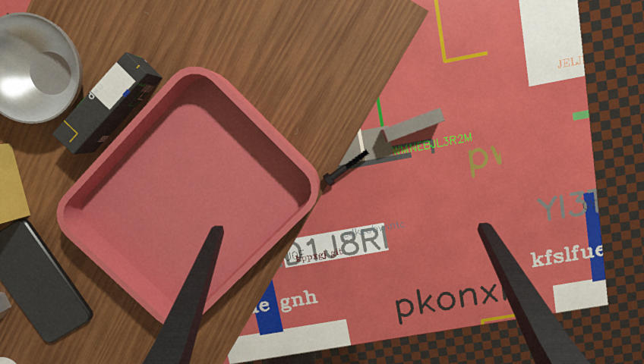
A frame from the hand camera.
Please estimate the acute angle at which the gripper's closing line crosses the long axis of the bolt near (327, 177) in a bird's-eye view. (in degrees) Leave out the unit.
36
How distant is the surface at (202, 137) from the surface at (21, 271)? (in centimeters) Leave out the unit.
26.6
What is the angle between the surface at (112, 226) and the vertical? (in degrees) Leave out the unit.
90
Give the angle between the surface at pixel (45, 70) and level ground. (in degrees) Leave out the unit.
0
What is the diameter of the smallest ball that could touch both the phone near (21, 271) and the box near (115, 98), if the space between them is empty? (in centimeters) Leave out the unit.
11.4
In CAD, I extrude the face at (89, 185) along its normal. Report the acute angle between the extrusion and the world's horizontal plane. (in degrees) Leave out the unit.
1
